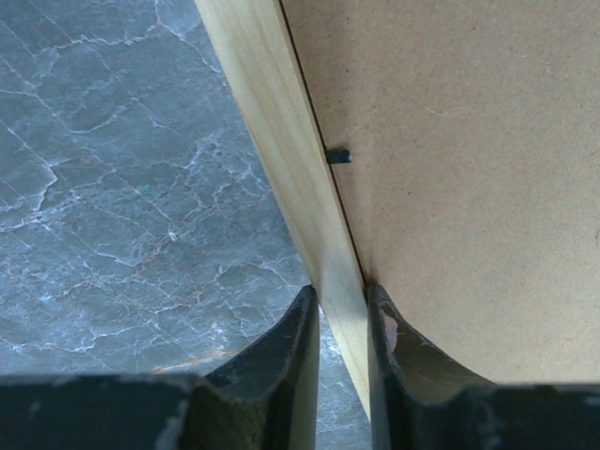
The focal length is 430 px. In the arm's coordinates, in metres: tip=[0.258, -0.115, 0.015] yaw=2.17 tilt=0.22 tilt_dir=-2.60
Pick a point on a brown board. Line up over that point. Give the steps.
Brown board: at (550, 124)
Where the gripper would land: (343, 283)
Offset right in the picture ≈ 0.056 m
Offset up in the picture ≈ 0.061 m
Picture right, in the arm's axes = (cos(yaw), sin(yaw)) = (cos(2.17), sin(2.17)) = (-0.564, 0.826)
Picture up, in the arm's axes = (-sin(yaw), cos(yaw)) = (-0.826, -0.564)
Move = offset right × picture right + offset up × picture up = 0.056 × (-0.564, 0.826) + 0.061 × (-0.826, -0.564) = (-0.082, 0.012) m
Goal = tip + move = (0.258, -0.115) + (-0.082, 0.012) = (0.176, -0.103) m
Length of the move = √((-0.082)² + 0.012²) = 0.083 m
Lined up already (within 0.02 m)? 0.083 ≥ 0.02, so no
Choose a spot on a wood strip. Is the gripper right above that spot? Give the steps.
Wood strip: at (243, 22)
Where the gripper would land: (343, 283)
Offset right in the picture ≈ -0.020 m
Offset up in the picture ≈ 0.088 m
Picture right, in the arm's axes = (cos(yaw), sin(yaw)) = (cos(2.17), sin(2.17)) = (-0.564, 0.826)
Picture up, in the arm's axes = (-sin(yaw), cos(yaw)) = (-0.826, -0.564)
Move = offset right × picture right + offset up × picture up = -0.020 × (-0.564, 0.826) + 0.088 × (-0.826, -0.564) = (-0.061, -0.066) m
Goal = tip + move = (0.258, -0.115) + (-0.061, -0.066) = (0.197, -0.181) m
Length of the move = √((-0.061)² + (-0.066)²) = 0.090 m
Lined up (within 0.02 m)? 0.090 ≥ 0.02, so no
